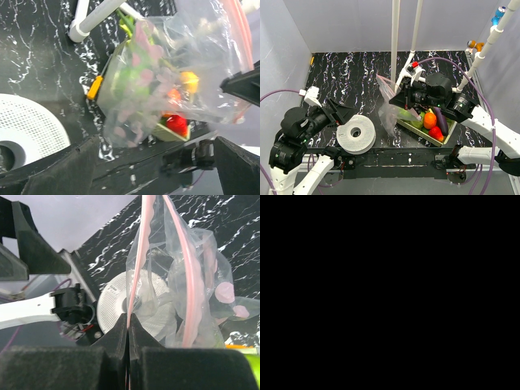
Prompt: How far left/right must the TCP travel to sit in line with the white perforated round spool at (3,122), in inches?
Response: 9.1 left

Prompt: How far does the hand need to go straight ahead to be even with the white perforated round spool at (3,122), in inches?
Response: 4.1

